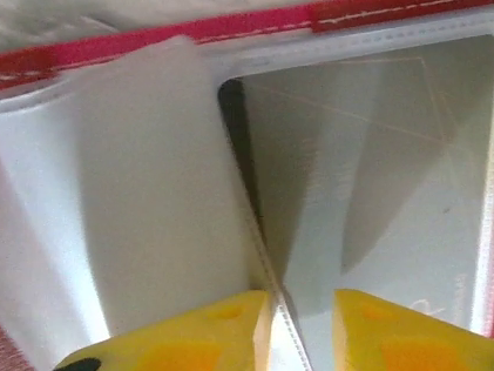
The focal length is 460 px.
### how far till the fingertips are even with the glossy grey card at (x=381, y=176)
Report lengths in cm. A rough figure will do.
Roughly 1 centimeter ahead of the tips.

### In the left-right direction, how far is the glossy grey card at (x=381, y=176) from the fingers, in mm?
16 millimeters right or so.

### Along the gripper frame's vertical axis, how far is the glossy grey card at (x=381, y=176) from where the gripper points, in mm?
The gripper should go 27 millimeters up.

